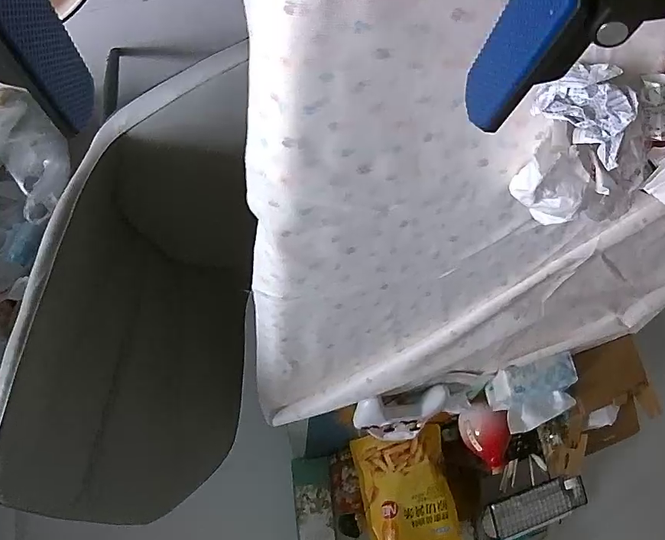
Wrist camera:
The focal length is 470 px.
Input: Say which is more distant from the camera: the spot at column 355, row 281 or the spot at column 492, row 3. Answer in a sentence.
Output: Between the spot at column 355, row 281 and the spot at column 492, row 3, the more distant from the lens is the spot at column 355, row 281.
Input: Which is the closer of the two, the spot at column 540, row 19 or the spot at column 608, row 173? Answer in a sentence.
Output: Of the spot at column 540, row 19 and the spot at column 608, row 173, the lower depth value goes to the spot at column 540, row 19.
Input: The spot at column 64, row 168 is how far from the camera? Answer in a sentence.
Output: The estimated depth of the spot at column 64, row 168 from the camera is 90.0 centimeters.
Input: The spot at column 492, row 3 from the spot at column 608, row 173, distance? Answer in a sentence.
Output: Going straight from the spot at column 492, row 3 to the spot at column 608, row 173 covers 16.3 centimeters.
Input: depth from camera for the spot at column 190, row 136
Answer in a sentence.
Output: From the lens, the spot at column 190, row 136 is about 59.4 centimeters away.
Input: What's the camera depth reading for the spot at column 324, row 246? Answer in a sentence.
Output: Looking through the camera, the spot at column 324, row 246 is about 36.5 centimeters away.
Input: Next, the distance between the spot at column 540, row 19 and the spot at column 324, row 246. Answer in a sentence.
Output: The straight-line distance between the spot at column 540, row 19 and the spot at column 324, row 246 is 29.7 centimeters.
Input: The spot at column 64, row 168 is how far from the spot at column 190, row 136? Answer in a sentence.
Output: As the crow flies, the spot at column 190, row 136 to the spot at column 64, row 168 is 50.6 centimeters.
